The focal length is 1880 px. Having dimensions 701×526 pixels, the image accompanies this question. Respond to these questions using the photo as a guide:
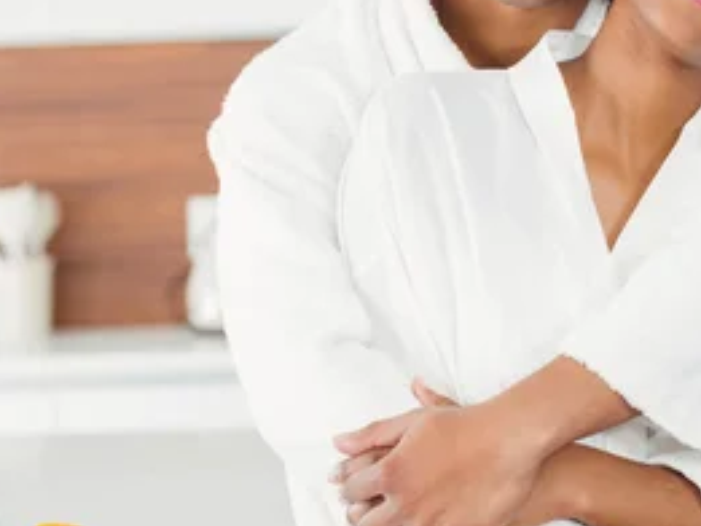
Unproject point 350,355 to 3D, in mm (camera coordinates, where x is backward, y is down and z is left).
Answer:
(-1541, 76, 0)

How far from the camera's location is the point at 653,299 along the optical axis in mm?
1495

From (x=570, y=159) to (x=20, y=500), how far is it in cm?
124

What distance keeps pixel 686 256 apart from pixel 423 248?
0.72ft

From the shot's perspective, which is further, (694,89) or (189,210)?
(189,210)

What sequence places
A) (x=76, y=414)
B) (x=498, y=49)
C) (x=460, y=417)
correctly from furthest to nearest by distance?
(x=76, y=414) > (x=498, y=49) > (x=460, y=417)

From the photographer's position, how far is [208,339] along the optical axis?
173 inches

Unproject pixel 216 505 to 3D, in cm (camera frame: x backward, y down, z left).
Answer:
(-252, 32, 18)

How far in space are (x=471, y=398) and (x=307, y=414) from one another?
0.45 feet

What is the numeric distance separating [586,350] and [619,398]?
0.15 ft

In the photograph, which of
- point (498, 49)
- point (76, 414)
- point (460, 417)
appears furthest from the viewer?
point (76, 414)

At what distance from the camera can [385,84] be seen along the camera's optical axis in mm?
1683

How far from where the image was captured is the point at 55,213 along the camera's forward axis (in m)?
4.72

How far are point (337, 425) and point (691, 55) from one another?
1.41 ft

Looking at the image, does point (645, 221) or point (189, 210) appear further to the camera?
point (189, 210)

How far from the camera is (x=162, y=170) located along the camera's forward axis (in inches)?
189

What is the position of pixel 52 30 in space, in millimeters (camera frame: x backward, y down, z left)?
(-4253, -523, 670)

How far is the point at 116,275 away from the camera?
15.8ft

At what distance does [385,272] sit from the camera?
1.58m

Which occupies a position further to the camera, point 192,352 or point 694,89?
point 192,352

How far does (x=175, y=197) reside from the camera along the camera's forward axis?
189 inches

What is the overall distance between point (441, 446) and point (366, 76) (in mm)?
406

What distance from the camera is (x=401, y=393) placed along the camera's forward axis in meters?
1.53
